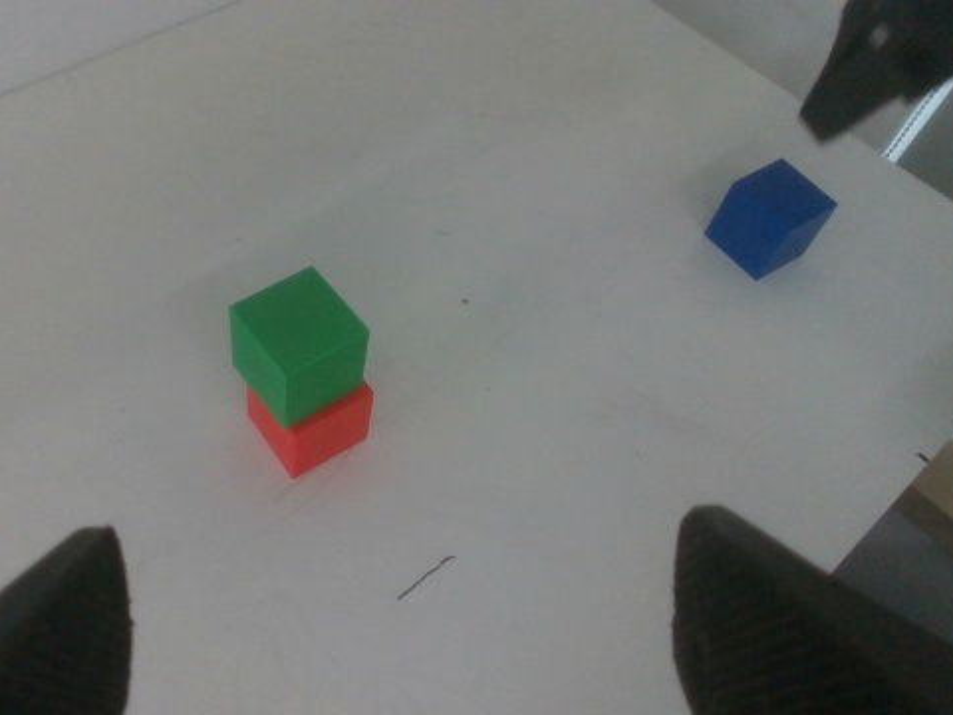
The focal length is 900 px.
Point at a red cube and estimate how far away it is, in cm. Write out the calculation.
Location: (306, 443)
Edge pixels: (260, 432), (367, 428)
Size in pixels = sqrt((367 - 260)**2 + (432 - 428)**2) = 107 px
Real size ~ 6.1 cm
Distance = focal length * real size / size in pixels = 900 * 6.1 / 107 = 51.3 cm
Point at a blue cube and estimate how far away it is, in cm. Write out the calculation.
Location: (773, 211)
Edge pixels: (731, 188), (805, 249)
Size in pixels = sqrt((805 - 731)**2 + (249 - 188)**2) = 96 px
Real size ~ 6.8 cm
Distance = focal length * real size / size in pixels = 900 * 6.8 / 96 = 63.8 cm
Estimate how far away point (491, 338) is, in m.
0.587
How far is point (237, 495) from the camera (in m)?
0.504
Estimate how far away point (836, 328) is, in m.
0.605
